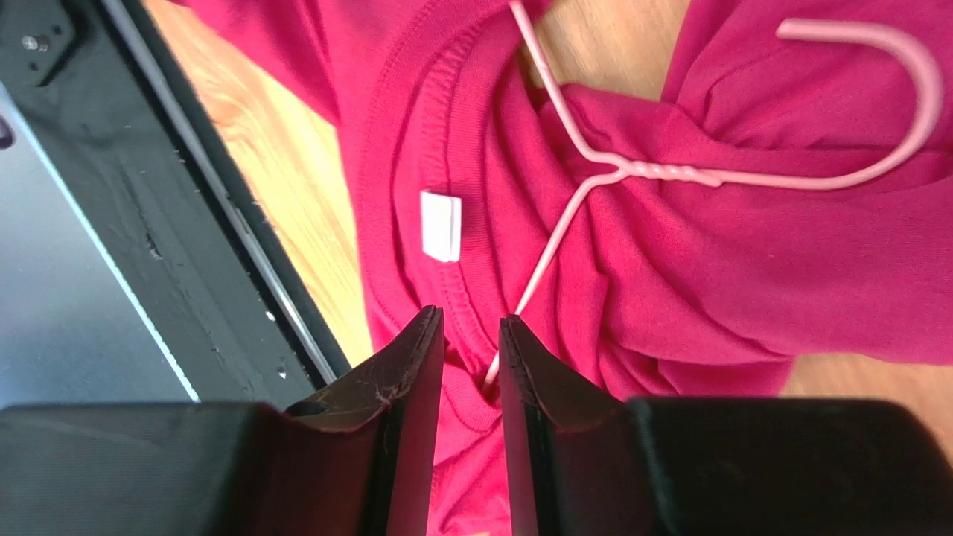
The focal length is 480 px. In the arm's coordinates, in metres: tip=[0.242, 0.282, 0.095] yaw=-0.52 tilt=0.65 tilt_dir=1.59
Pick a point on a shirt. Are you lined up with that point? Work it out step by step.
Shirt: pixel (728, 269)
Where the gripper would land, going straight down: (519, 265)
Gap right in the picture: about 0.075 m
Gap up in the picture: about 0.012 m
Picture right, in the arm's axes = (cos(yaw), sin(yaw)) = (cos(-0.52), sin(-0.52)) = (0.868, -0.497)
Picture up, in the arm's axes = (-sin(yaw), cos(yaw)) = (0.497, 0.868)
Move = gap right * picture right + gap up * picture up = 0.075 * (0.868, -0.497) + 0.012 * (0.497, 0.868) = (0.071, -0.027) m
Target = tip + move = (0.242, 0.282) + (0.071, -0.027) = (0.313, 0.255) m
Length of the move = sqrt(0.071^2 + (-0.027)^2) = 0.076 m
Lined up (within 0.02 m)? 0.076 >= 0.02, so no
